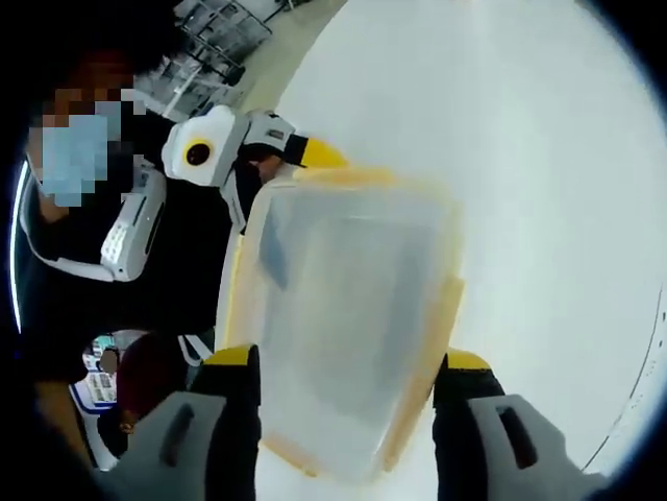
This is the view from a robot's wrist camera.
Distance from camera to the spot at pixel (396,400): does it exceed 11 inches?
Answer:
no
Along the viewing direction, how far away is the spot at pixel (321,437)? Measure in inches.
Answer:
I'd say 7.0 inches.
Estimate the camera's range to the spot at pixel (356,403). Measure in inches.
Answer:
Approximately 6.7 inches.
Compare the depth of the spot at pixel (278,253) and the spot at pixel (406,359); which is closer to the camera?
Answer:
The spot at pixel (406,359) is nearer.
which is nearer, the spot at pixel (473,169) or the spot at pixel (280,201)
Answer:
That's the spot at pixel (473,169).
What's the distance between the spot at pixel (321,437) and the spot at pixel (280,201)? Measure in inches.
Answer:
About 10.8 inches, straight-line.
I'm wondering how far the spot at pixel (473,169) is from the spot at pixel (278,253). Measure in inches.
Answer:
I'd say 8.2 inches.
